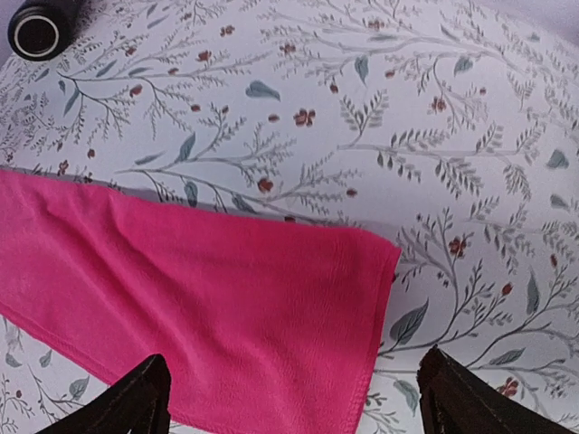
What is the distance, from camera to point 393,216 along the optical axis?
0.631ft

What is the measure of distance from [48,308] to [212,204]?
17.1 centimetres

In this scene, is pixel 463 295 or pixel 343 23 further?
pixel 343 23

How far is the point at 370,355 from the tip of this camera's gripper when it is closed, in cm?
8.8

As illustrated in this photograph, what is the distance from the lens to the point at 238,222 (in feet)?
0.647

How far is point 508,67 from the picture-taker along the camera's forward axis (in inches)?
8.71

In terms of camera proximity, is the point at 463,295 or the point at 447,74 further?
the point at 447,74

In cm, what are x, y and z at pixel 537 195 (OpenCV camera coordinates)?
(18.8, -1.5, 18.3)

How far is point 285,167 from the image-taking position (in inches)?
8.34

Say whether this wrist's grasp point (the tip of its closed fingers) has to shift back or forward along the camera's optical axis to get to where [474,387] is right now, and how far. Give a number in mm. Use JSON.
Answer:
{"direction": "back", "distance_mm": 32}

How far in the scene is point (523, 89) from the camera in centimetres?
21.2

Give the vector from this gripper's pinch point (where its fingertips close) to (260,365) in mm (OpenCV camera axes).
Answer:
(-20, 37, 73)

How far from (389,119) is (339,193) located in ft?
0.233

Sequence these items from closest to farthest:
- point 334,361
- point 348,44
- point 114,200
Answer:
point 334,361, point 114,200, point 348,44

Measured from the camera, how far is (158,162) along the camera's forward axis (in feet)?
0.744

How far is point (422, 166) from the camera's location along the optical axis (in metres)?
0.200

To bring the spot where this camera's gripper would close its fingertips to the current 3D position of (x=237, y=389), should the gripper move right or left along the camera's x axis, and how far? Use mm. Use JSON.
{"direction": "left", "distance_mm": 34}

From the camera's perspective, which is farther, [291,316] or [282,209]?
[282,209]

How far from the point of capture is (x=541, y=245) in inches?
6.76

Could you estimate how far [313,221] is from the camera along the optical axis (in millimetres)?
198

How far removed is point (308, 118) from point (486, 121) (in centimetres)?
14.4

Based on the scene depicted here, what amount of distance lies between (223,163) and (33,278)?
0.204 m

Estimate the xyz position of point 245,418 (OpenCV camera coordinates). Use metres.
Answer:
(-0.028, 0.123, 0.158)

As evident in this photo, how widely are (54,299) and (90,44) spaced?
0.322 m

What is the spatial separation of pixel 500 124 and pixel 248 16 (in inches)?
10.27

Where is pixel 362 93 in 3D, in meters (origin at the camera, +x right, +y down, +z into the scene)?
(0.056, -0.095, 0.225)

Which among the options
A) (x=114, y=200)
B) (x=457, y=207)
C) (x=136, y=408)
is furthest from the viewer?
(x=114, y=200)
